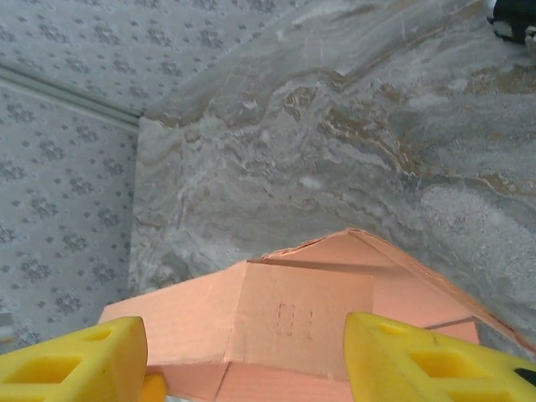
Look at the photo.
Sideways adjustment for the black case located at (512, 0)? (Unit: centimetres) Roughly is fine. Right 21 centimetres
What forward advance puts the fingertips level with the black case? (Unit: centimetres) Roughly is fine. 24 centimetres
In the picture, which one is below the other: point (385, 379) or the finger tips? Point (385, 379)
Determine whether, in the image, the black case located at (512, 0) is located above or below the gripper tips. Above
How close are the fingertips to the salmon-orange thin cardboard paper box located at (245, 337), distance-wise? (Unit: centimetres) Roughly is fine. 3 centimetres
